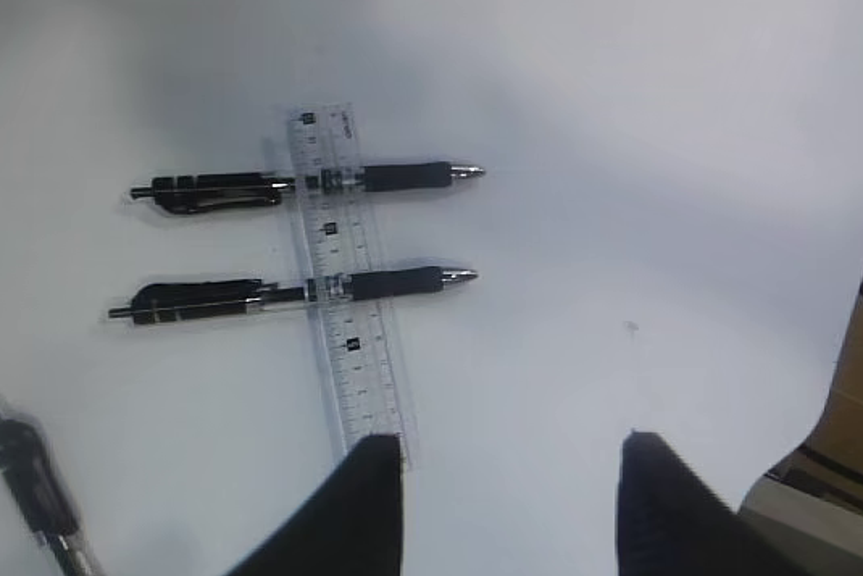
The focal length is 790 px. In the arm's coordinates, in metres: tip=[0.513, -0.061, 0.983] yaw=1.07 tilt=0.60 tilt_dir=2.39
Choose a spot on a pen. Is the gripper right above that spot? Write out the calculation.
Pen: pixel (15, 444)
Going straight down, the gripper lands at: (418, 464)
Offset right in the picture ≈ -0.150 m
Offset up in the picture ≈ 0.007 m
Picture right, in the arm's axes = (cos(yaw), sin(yaw)) = (cos(1.07), sin(1.07)) = (0.480, 0.877)
Picture up, in the arm's axes = (-sin(yaw), cos(yaw)) = (-0.877, 0.480)
Move = offset right × picture right + offset up × picture up = -0.150 × (0.480, 0.877) + 0.007 × (-0.877, 0.480) = (-0.078, -0.128) m
New position = tip + move = (0.513, -0.061) + (-0.078, -0.128) = (0.435, -0.189) m
Distance to move = √((-0.078)² + (-0.128)²) = 0.150 m
Lined up (within 0.02 m)? 0.150 ≥ 0.02, so no
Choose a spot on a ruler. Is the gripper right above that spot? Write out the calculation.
Ruler: pixel (355, 333)
Going straight down, the gripper lands at: (418, 464)
Offset right in the picture ≈ -0.028 m
Offset up in the picture ≈ 0.054 m
Picture right, in the arm's axes = (cos(yaw), sin(yaw)) = (cos(1.07), sin(1.07)) = (0.480, 0.877)
Picture up, in the arm's axes = (-sin(yaw), cos(yaw)) = (-0.877, 0.480)
Move = offset right × picture right + offset up × picture up = -0.028 × (0.480, 0.877) + 0.054 × (-0.877, 0.480) = (-0.061, 0.001) m
New position = tip + move = (0.513, -0.061) + (-0.061, 0.001) = (0.452, -0.060) m
Distance to move = √((-0.061)² + 0.001²) = 0.061 m
Lined up (within 0.02 m)? 0.061 ≥ 0.02, so no
